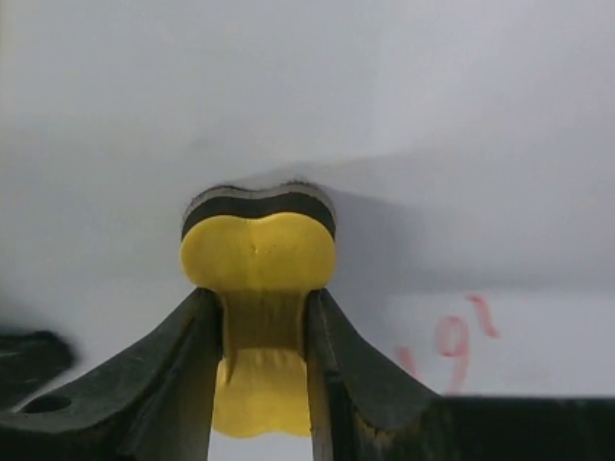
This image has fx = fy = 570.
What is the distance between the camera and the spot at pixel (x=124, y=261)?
0.150 m

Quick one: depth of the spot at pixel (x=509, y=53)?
0.127 m

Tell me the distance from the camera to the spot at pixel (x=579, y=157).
0.139 m

